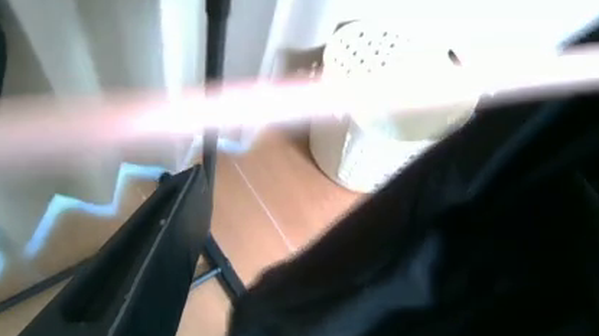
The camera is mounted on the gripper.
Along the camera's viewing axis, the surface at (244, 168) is 1.348 m out.
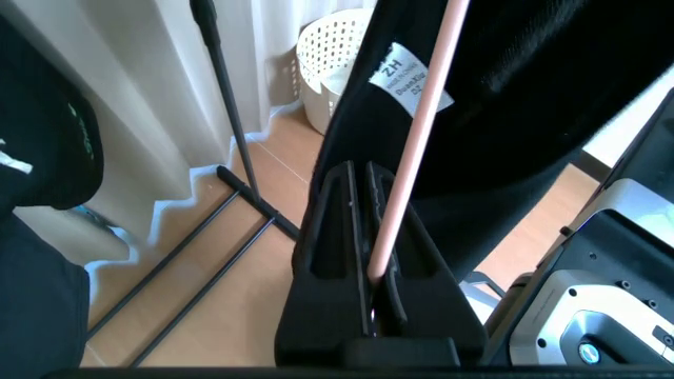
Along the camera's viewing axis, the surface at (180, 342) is 1.046 m out.
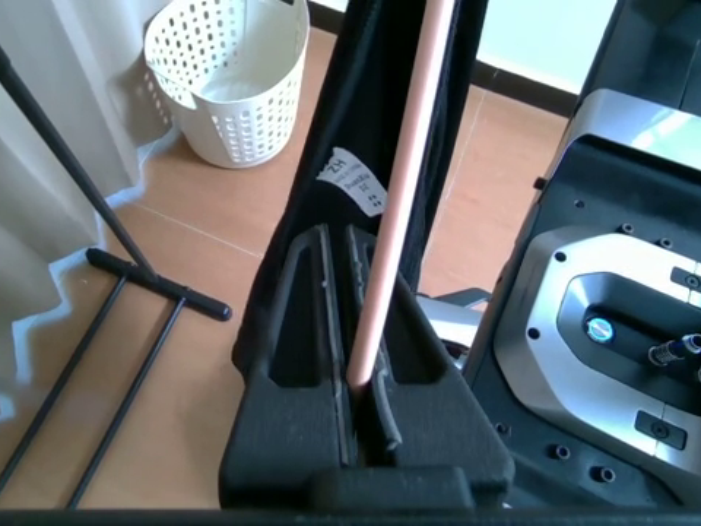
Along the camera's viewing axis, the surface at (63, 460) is 1.001 m out.
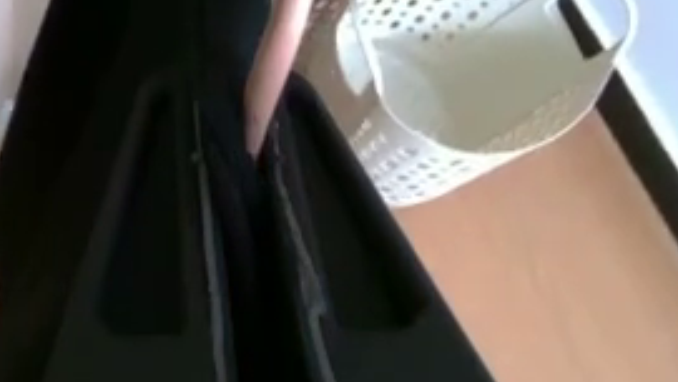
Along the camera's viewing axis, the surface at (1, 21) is 0.837 m out.
